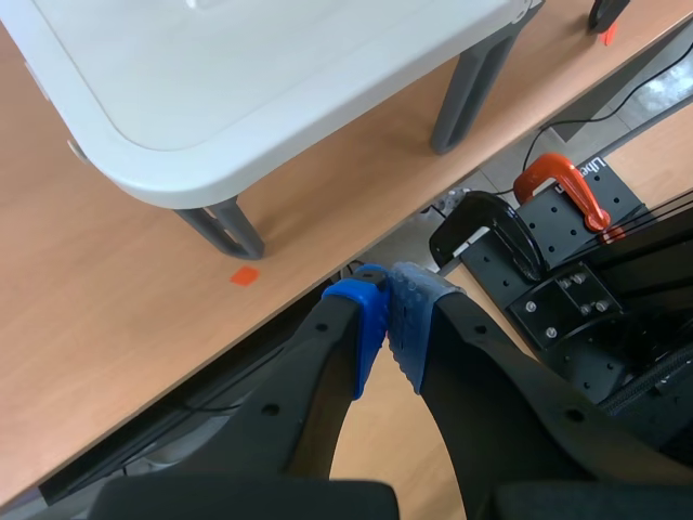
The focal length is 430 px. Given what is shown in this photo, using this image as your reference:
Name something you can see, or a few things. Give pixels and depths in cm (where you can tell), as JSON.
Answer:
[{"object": "grey table leg", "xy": [221, 228]}, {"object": "orange-red handle", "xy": [564, 184], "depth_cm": 43.6}]

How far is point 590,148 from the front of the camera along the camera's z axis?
126.0 cm

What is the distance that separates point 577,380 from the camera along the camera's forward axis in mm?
402

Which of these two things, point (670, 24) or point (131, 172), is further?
point (670, 24)

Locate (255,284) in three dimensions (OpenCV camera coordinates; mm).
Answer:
(-99, 17, 443)

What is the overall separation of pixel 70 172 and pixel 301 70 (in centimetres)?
36.1

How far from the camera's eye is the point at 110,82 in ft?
0.754

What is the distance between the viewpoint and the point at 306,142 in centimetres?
24.7

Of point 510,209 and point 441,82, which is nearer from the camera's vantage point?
point 510,209

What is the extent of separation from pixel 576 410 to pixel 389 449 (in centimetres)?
36.8

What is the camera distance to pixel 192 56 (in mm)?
239

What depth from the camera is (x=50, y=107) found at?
0.481 metres

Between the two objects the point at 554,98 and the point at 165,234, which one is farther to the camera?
the point at 554,98

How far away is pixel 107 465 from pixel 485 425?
2.112 feet

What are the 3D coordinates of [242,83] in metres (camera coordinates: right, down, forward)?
(-0.060, -0.103, 0.236)

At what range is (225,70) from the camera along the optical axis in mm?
238

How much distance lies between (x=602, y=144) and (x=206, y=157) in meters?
1.363

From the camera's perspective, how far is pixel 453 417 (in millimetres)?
98
